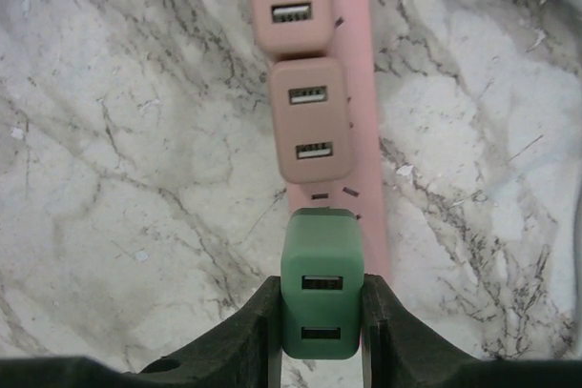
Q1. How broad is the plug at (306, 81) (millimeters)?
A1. 24 millimeters.

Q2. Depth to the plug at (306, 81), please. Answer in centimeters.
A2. 13.1 centimeters.

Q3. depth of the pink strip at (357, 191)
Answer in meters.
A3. 0.190 meters.

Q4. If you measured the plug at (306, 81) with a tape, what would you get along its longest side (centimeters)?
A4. 3.9 centimeters.

